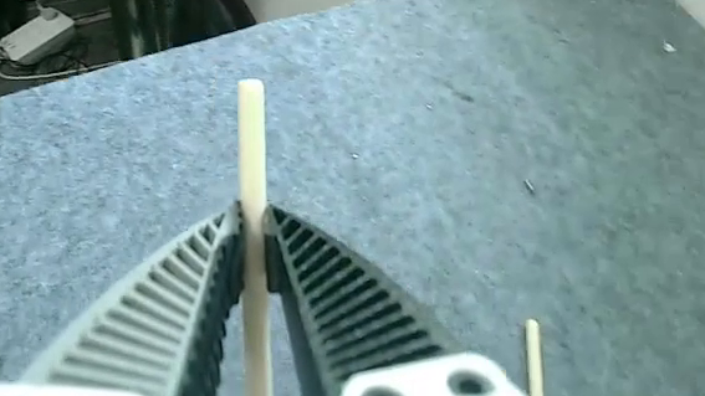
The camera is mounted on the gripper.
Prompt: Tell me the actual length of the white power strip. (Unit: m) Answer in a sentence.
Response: That's around 0.16 m.

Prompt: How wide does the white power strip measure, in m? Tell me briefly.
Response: Around 0.09 m, I'd say.

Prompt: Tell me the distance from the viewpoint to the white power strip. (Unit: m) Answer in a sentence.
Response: Its depth is about 1.26 m.

